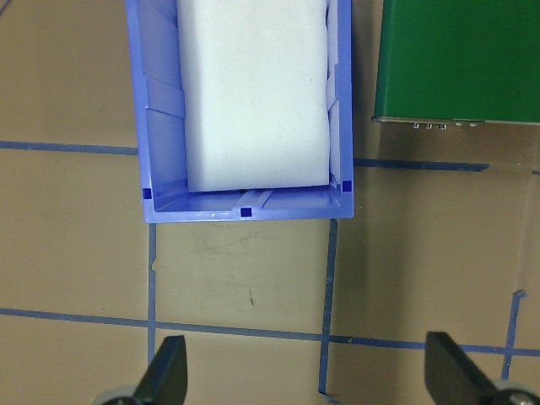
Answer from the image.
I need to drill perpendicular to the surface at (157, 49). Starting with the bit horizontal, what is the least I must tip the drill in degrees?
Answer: 2°.
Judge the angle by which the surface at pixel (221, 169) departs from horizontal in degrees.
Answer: 5°.
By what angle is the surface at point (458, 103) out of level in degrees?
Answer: 3°.
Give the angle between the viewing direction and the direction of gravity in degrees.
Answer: 10°.
